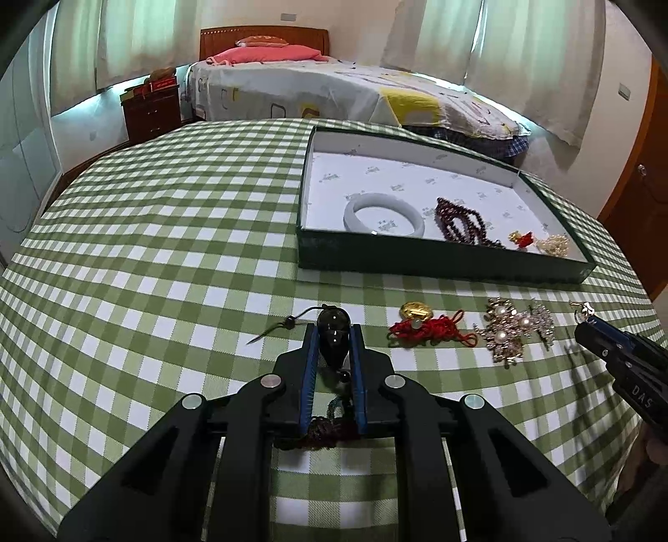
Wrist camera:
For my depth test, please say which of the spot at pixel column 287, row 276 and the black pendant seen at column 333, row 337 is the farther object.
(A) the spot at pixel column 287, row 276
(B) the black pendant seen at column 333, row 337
A
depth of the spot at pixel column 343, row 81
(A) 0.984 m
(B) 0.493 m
B
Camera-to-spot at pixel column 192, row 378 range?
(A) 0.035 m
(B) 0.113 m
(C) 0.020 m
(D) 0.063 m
B
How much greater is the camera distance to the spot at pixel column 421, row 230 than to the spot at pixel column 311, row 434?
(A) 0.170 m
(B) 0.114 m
B
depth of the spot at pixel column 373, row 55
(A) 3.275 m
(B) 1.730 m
B
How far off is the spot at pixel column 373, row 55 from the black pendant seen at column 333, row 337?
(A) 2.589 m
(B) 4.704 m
A
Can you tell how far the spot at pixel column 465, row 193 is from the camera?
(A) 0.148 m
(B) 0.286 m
B
